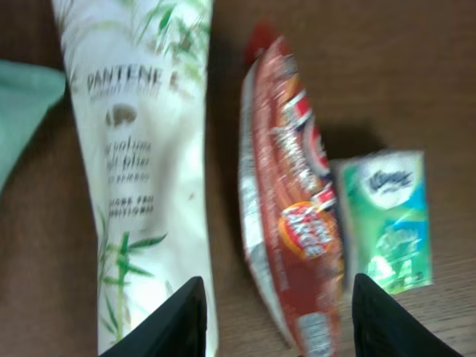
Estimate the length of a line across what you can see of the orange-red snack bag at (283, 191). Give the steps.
Actual size: about 4.5 cm
Edge pixels: (240, 197), (331, 186)
Apparent size = sqrt((331 - 240)^2 + (197 - 186)^2) = 92 px
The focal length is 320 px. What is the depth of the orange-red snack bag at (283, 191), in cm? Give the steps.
Distance = focal length * actual size / apparent size = 320 * 4.5 / 92 = 15.7 cm
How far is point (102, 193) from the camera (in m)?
0.121
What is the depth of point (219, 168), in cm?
17.2
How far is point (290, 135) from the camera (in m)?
0.142
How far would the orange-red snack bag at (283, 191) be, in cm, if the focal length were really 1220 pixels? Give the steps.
Distance = focal length * actual size / apparent size = 1220 * 4.5 / 92 = 59.7 cm
